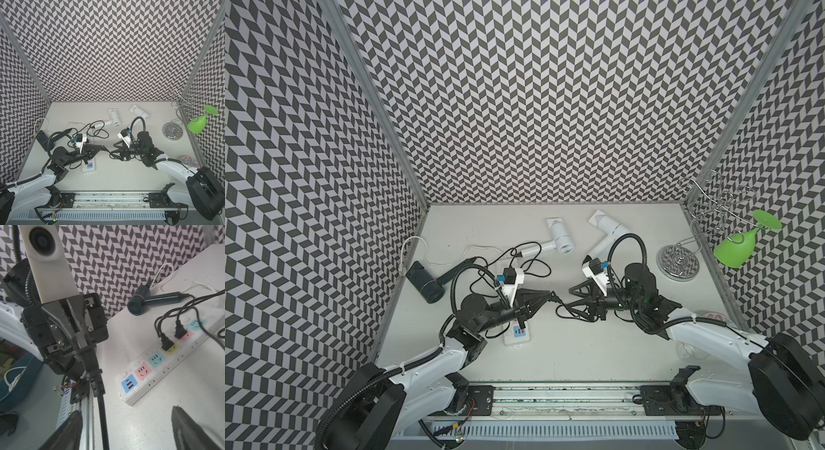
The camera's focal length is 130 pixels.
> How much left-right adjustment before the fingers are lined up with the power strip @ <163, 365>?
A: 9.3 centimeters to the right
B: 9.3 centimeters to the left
A
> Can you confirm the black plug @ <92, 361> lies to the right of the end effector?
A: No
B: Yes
A
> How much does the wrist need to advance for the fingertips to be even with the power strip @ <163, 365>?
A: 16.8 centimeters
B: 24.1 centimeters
A
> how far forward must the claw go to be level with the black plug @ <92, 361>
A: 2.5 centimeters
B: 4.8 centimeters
A
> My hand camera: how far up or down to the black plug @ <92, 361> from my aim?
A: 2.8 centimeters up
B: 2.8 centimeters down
A
